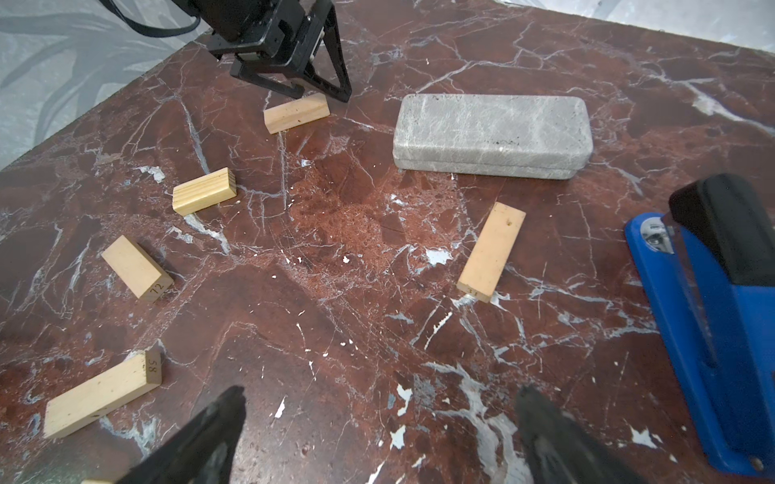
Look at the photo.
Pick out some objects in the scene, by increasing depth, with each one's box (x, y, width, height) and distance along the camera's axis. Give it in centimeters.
wooden block: [44, 350, 118, 88]; 19.9 cm
wooden block: [457, 202, 69, 100]; 20.0 cm
gray marble box: [393, 94, 200, 85]; 22.3 cm
wooden block: [102, 235, 71, 67]; 24.3 cm
wooden block: [173, 168, 64, 48]; 27.9 cm

